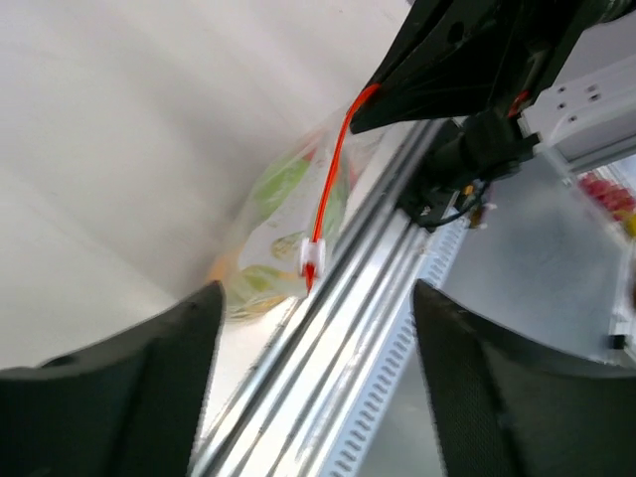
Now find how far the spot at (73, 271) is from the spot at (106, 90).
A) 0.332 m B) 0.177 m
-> B
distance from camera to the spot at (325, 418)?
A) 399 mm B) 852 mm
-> A
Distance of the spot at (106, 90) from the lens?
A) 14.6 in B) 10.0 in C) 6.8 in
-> A
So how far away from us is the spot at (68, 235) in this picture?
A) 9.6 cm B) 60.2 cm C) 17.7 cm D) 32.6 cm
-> D
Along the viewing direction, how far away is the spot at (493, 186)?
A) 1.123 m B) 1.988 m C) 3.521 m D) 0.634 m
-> D
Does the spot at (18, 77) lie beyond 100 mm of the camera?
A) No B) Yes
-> B
